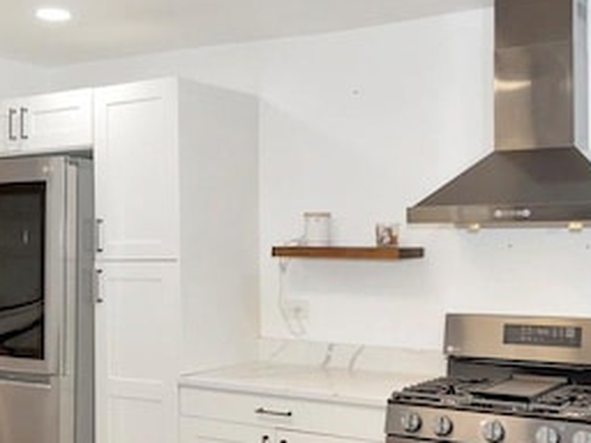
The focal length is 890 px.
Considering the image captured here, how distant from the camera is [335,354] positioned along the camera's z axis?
12.7 feet

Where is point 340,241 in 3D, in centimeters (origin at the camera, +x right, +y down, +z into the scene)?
(19, 9, 391)

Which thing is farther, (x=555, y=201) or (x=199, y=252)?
(x=199, y=252)

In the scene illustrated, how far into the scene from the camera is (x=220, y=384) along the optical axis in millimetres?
3473

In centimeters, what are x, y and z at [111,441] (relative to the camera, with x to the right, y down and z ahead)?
(-79, 95, 374)

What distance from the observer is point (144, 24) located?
384cm

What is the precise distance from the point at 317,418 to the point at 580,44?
1668 mm

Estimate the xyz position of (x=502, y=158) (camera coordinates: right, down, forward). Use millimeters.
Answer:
(753, -231, 3371)

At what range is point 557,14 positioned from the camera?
332 cm

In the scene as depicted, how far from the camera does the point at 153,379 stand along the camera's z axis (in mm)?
3646

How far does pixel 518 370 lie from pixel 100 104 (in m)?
2.02

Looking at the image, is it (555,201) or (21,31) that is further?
(21,31)

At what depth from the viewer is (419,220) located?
328 centimetres

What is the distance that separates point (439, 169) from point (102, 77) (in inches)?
74.4

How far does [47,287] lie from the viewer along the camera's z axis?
3676 millimetres

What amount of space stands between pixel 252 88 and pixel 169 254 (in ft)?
3.19

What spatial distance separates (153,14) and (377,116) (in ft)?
3.40

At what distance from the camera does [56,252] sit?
3.67m

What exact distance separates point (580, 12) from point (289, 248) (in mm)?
1451

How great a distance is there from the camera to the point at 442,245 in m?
3.69
